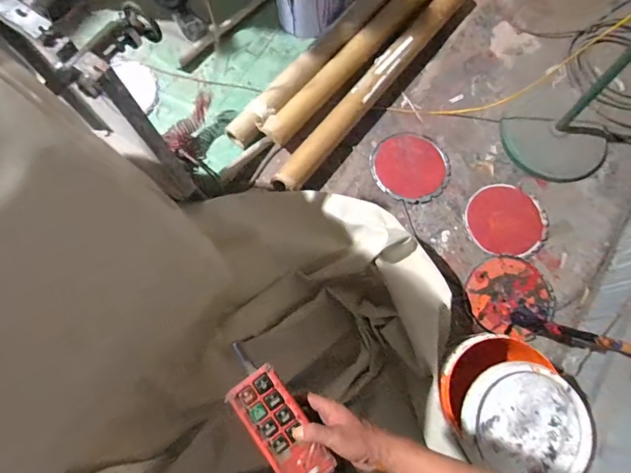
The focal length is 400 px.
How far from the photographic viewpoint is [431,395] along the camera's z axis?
112.3 centimetres

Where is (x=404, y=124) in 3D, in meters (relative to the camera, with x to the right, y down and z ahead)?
(0.375, -0.472, 1.705)

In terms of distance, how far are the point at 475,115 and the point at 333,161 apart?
0.658 metres

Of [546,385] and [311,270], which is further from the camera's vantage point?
[311,270]

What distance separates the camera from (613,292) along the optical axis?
1453 millimetres

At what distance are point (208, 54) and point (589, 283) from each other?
1812mm

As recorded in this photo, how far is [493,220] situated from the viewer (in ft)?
5.248

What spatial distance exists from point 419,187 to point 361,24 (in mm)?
699

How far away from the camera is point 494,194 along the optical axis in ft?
5.319

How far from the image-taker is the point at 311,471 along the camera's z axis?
0.519 meters

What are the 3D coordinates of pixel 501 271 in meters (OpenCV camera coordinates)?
(0.704, 0.134, 1.528)

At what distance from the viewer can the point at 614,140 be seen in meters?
1.827

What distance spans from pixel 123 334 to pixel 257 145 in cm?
82.4

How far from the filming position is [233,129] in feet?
5.038

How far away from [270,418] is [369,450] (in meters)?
0.132

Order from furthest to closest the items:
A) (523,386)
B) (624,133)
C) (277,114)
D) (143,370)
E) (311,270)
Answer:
(624,133) → (277,114) → (311,270) → (143,370) → (523,386)

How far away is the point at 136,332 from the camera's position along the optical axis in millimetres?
1189

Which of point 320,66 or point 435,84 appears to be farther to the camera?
point 435,84

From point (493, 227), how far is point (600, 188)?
536 mm

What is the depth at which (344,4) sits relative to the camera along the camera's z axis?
1.906 m

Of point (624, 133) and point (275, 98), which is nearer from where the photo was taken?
point (275, 98)

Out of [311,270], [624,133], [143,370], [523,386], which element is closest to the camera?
[523,386]

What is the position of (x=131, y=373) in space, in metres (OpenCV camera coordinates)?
(-0.532, 0.396, 1.166)
